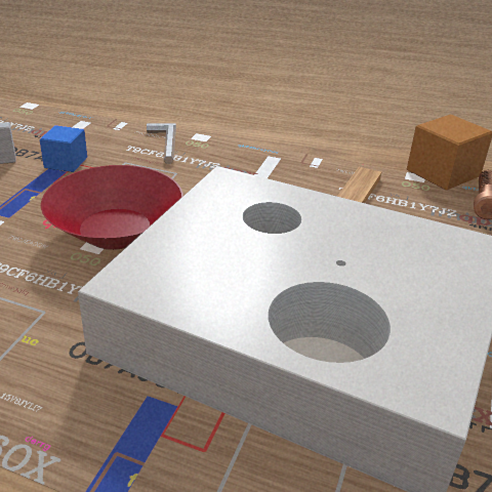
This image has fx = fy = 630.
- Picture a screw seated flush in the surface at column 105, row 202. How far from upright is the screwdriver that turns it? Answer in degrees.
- Roughly 45°.
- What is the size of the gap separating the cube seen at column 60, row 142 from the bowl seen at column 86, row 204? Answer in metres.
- Roughly 0.048 m.
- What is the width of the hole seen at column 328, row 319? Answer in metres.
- Roughly 0.055 m.
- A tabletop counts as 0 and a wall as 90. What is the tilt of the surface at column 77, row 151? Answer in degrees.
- Roughly 90°.
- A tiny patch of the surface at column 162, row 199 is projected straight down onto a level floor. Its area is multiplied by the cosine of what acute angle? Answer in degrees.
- Roughly 46°.
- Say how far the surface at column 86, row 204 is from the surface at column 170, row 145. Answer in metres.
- Roughly 0.113 m.
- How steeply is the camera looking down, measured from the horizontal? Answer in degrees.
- Roughly 35°.
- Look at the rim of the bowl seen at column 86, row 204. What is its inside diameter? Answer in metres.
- Roughly 0.089 m.
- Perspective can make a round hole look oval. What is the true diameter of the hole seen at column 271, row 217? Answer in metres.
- Roughly 0.034 m.
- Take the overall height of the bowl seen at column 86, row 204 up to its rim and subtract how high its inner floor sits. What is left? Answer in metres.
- Roughly 0.022 m.
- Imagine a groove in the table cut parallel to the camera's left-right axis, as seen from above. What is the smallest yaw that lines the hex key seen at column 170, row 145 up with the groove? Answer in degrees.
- Roughly 86°.
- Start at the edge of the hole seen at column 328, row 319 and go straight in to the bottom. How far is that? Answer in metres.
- Roughly 0.037 m.
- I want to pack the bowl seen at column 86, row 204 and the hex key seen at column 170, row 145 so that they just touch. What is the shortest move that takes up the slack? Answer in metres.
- Roughly 0.061 m.
